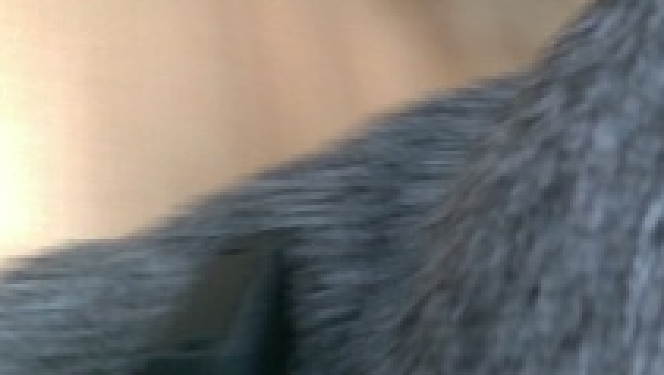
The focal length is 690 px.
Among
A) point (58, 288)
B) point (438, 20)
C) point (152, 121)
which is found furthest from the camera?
point (438, 20)

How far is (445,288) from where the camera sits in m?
0.076

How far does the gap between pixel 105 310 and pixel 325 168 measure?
0.048 m

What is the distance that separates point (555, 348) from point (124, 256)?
6.5 centimetres

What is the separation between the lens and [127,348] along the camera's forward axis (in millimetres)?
95

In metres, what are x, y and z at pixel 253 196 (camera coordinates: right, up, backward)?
(-0.013, -0.002, -0.119)

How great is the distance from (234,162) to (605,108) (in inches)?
3.44

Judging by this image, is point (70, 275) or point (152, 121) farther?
point (152, 121)

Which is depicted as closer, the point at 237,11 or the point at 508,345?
the point at 508,345

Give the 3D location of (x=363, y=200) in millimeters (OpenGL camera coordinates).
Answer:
(6, -2, -120)

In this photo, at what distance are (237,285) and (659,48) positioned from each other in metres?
0.056

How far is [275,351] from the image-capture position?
0.285 feet

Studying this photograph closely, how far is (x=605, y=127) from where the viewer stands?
7.2cm

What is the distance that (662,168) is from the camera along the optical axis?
0.229ft

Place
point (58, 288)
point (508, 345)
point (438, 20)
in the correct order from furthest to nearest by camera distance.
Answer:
1. point (438, 20)
2. point (58, 288)
3. point (508, 345)

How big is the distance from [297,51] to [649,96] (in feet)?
0.339

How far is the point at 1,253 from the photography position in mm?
108

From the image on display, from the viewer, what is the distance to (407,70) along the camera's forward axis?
0.170 m

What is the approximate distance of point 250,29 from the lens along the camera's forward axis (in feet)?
0.534

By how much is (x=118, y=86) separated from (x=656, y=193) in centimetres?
11.2

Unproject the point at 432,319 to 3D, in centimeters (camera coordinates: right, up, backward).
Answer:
(1.1, -1.5, -7.6)

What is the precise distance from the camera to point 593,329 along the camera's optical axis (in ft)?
0.220

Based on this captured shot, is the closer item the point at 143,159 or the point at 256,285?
the point at 256,285
